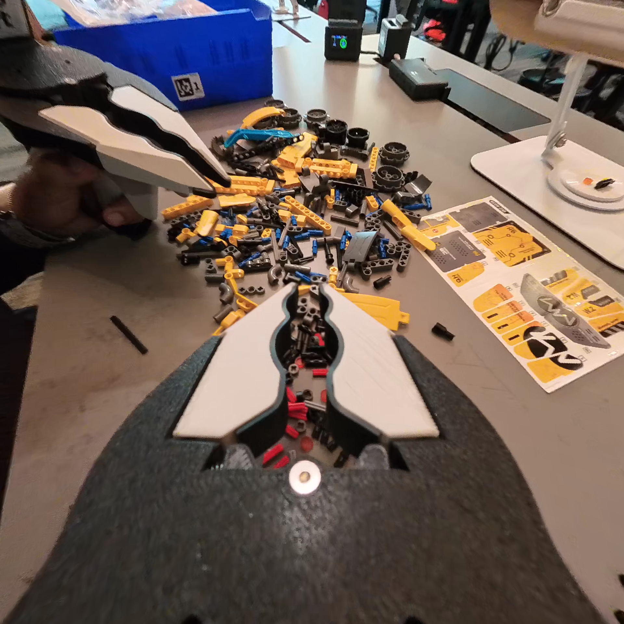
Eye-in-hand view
If you measured from the camera, would the surface at column 172, row 359 or the surface at column 353, row 218 be closer?
surface at column 172, row 359

Which of the surface at column 270, row 395 and the surface at column 342, row 26 is the camera farther from?
surface at column 342, row 26

The surface at column 585, row 417 is it farther from camera than the surface at column 551, row 227?
Nope.

In the actual world, the surface at column 615, row 148 is how far from the surface at column 353, row 218, in centimetres?
39.9

